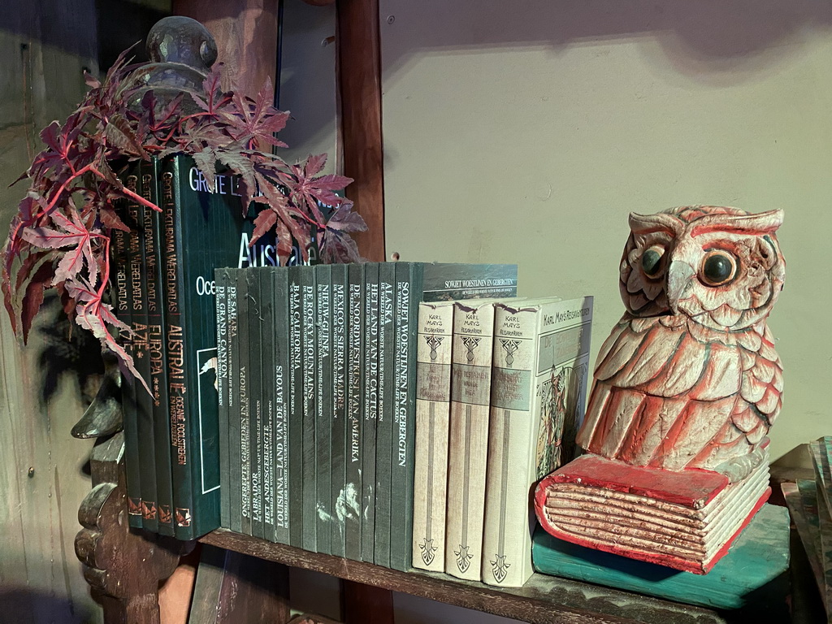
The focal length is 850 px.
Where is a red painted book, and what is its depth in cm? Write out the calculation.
Pixel: (650, 510)
Edge pixels: (535, 504), (753, 515)
Apparent span = sqrt((753 - 535)^2 + (515 - 504)^2) = 218 px
Actual span: about 16.1 cm
Depth = focal length * actual span / apparent span = 850 * 16.1 / 218 = 62.8 cm
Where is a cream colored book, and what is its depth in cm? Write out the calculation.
Pixel: (529, 419)
Edge pixels: (499, 584), (554, 300)
Apparent span = sqrt((554 - 499)^2 + (584 - 300)^2) = 289 px
Actual span: about 23.1 cm
Depth = focal length * actual span / apparent span = 850 * 23.1 / 289 = 67.9 cm
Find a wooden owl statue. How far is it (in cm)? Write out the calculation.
Pixel: (680, 395)
Edge pixels: (637, 557), (727, 208)
Apparent span = sqrt((727 - 637)^2 + (557 - 208)^2) = 360 px
Actual span: about 27.6 cm
Depth = focal length * actual span / apparent span = 850 * 27.6 / 360 = 65.2 cm
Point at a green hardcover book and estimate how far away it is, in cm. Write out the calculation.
Pixel: (197, 328)
Edge pixels: (189, 159), (189, 539)
Apparent span = 539 - 159 = 380 px
Actual span: about 35.1 cm
Depth = focal length * actual span / apparent span = 850 * 35.1 / 380 = 78.5 cm
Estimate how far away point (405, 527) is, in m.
0.71
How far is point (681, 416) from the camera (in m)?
0.65
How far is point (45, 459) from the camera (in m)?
0.94
